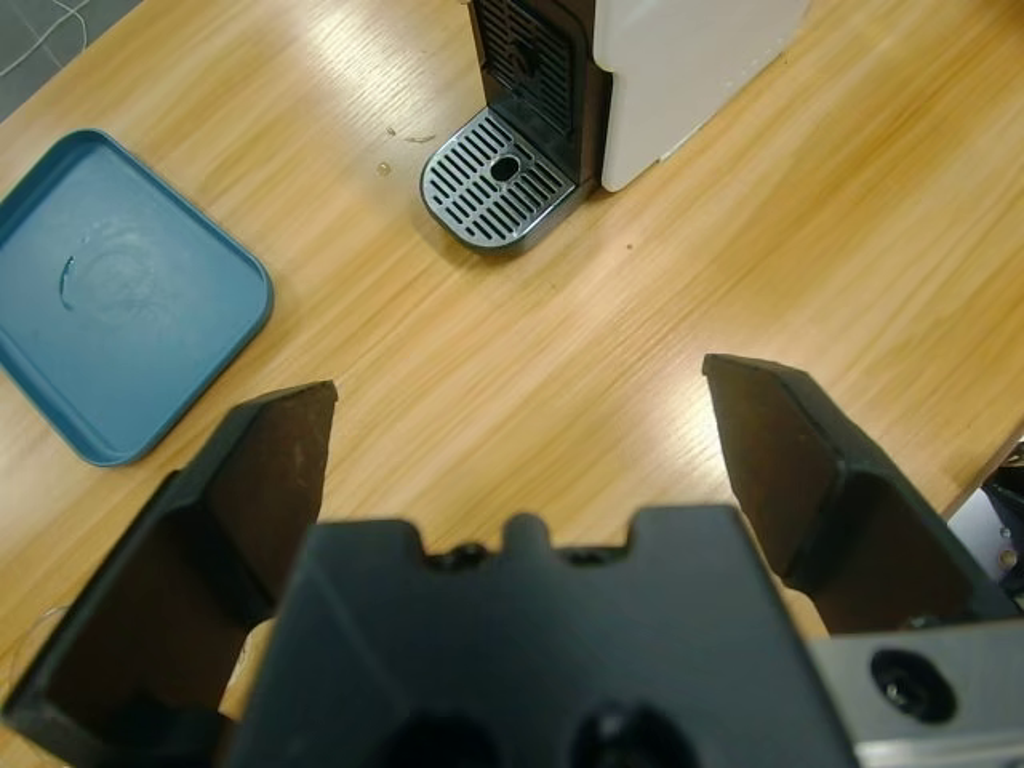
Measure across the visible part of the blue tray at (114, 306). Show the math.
Physical size ≈ 17.2 cm
Opposite edges: (21, 388), (186, 203)
Size in pixels = sqrt((186 - 21)^2 + (388 - 203)^2) = 248 px
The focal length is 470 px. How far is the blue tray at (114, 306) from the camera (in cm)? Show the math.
Distance = focal length * physical size / size in pixels = 470 * 17.2 / 248 = 32.6 cm
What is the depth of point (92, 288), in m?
0.333
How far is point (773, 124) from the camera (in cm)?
31.7
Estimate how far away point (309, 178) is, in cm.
33.6
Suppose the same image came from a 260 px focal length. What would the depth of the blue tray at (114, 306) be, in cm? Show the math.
Distance = focal length * physical size / size in pixels = 260 * 17.2 / 248 = 18.0 cm
